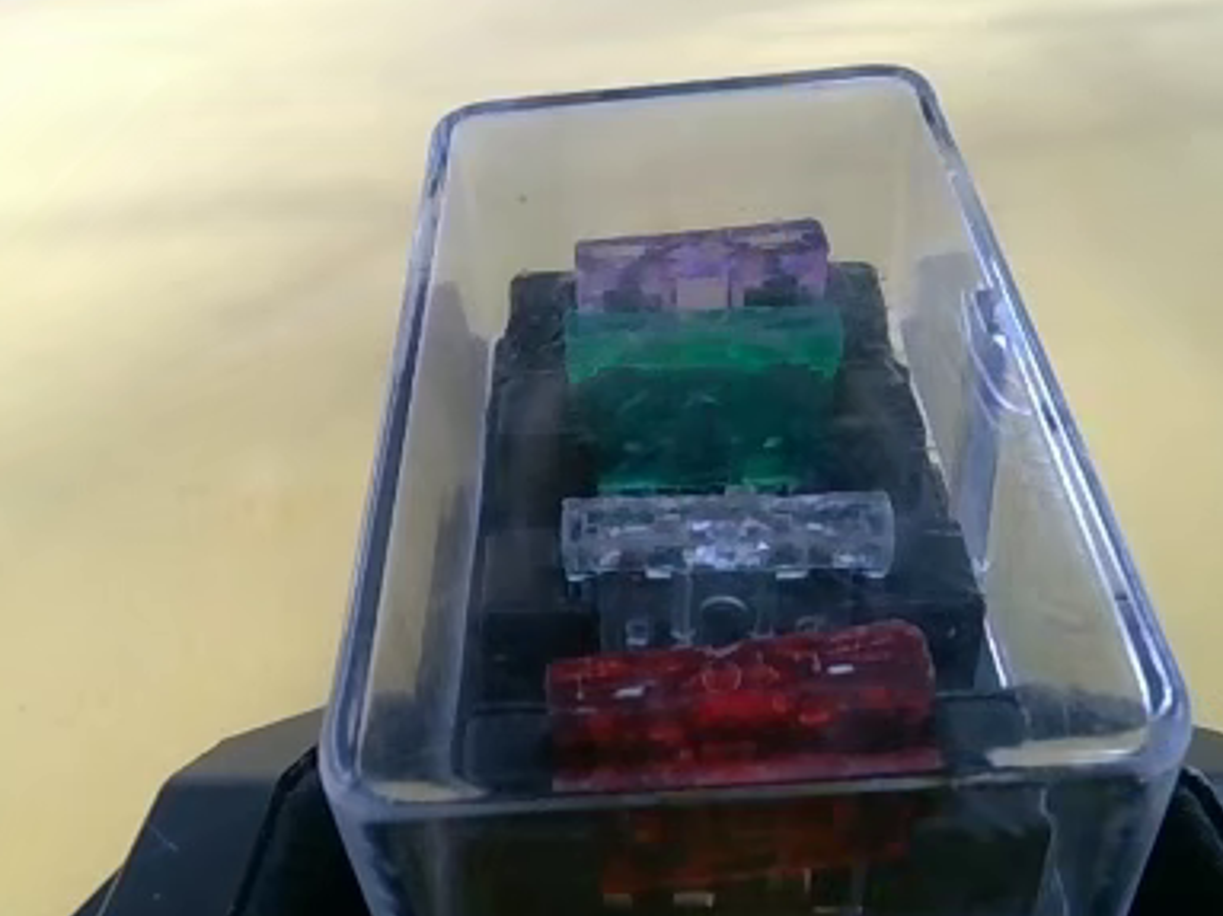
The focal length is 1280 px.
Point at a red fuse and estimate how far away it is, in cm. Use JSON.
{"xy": [803, 703], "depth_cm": 6.8}
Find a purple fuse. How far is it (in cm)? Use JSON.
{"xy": [758, 263], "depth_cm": 10.9}
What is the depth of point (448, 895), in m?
0.064
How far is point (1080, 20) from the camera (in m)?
0.282
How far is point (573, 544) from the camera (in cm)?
8.3
